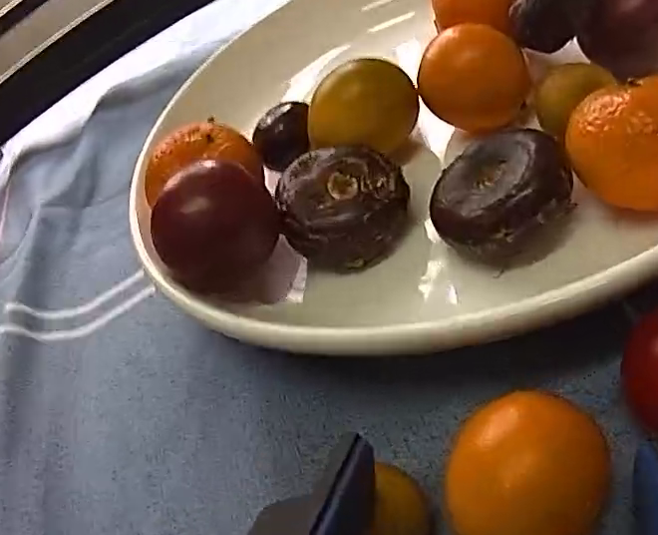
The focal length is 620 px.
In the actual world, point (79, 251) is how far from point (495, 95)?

0.207 m

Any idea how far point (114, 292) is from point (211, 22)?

0.269 m

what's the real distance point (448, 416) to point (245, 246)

0.073 m

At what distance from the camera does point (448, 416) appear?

0.150 m

